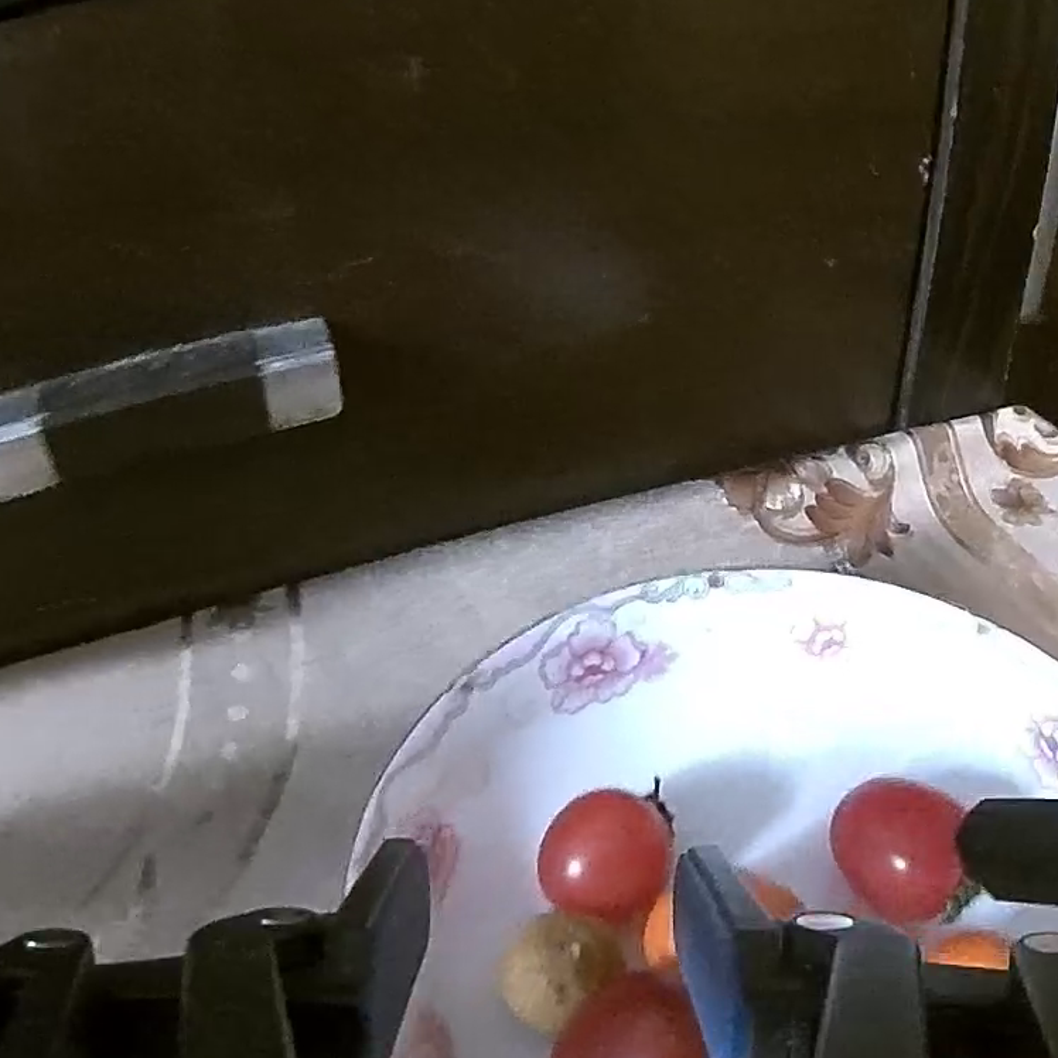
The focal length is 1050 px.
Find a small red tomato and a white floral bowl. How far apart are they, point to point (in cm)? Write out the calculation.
Small red tomato: at (601, 863), depth ≈ 19.6 cm
White floral bowl: at (751, 690), depth ≈ 24.4 cm
Difference across the image ≈ 4.8 cm
Depth difference = 24.4 - 19.6 = 4.8 cm
Distance = √(difference across the image² + depth difference²) = √(4.8² + 4.8²) = 6.8 cm
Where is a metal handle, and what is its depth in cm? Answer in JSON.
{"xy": [287, 365], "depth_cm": 22.0}
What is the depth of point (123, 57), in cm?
17.8
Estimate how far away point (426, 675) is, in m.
0.260
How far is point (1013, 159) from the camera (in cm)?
26.4
